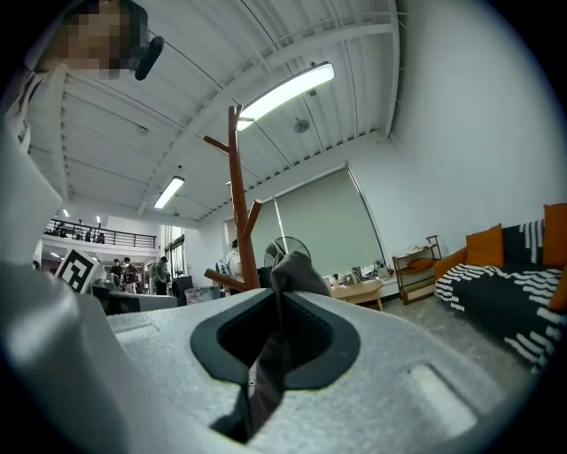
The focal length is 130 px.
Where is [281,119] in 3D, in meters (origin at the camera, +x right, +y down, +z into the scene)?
(-0.018, -1.509, 1.622)

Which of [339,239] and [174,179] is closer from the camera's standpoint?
[174,179]

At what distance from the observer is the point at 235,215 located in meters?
0.311

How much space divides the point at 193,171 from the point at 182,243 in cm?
378.1

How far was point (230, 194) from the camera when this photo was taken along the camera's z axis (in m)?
3.189

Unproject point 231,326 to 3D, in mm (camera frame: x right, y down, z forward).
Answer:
(-31, 62, 67)

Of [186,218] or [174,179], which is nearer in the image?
[174,179]

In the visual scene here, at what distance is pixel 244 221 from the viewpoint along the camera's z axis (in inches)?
11.99

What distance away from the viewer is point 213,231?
3695 mm

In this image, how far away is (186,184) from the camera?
238.3 centimetres

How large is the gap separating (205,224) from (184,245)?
156.4cm

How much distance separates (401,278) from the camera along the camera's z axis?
149.0cm

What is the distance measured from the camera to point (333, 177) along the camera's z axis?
8.387ft

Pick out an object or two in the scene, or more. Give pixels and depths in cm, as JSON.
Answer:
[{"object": "stand", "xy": [238, 213], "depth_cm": 30.8}]

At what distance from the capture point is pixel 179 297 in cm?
311.0

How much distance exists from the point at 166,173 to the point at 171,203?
127.2 cm

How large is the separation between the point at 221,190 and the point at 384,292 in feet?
12.406

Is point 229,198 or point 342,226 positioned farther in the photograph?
point 229,198
